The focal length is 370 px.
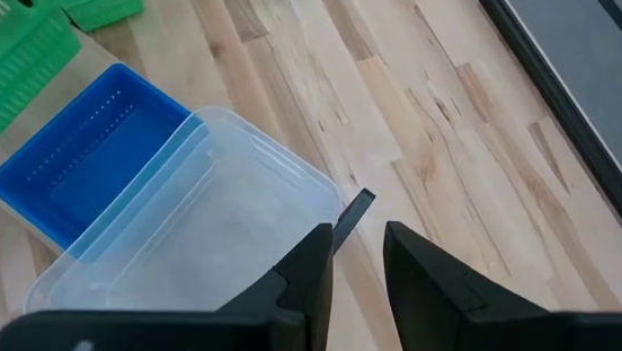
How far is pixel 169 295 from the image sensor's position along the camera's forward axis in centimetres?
36.0

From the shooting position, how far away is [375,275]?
421 millimetres

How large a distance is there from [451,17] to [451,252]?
0.348 meters

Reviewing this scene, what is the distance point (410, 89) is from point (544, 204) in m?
0.229

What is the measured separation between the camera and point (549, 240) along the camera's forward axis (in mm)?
442

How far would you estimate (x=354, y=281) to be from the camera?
41.7 centimetres

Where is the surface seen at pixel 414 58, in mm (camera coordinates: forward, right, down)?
(516, 147, -167)

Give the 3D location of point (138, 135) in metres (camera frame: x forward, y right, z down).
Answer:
(0.397, -0.185, -0.042)

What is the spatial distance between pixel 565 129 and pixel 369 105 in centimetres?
27.3

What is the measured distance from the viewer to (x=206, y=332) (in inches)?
1.34

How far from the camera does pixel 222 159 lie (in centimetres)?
35.3

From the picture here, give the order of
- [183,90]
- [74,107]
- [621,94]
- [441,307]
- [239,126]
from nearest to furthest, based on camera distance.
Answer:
1. [441,307]
2. [239,126]
3. [74,107]
4. [183,90]
5. [621,94]

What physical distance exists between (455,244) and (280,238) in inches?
8.43

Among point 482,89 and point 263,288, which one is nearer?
point 263,288

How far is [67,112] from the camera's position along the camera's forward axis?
13.36 inches

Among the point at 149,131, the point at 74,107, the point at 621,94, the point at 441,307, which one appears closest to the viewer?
the point at 441,307

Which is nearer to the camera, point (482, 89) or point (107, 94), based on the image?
point (107, 94)

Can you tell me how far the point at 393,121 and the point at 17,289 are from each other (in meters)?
0.475

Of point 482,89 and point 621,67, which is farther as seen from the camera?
point 621,67

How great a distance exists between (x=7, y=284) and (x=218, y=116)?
1.042 feet

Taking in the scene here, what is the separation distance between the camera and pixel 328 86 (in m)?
0.495

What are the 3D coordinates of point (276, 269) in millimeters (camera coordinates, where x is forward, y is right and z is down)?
(75, -7, 19)

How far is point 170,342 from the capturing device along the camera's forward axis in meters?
0.034
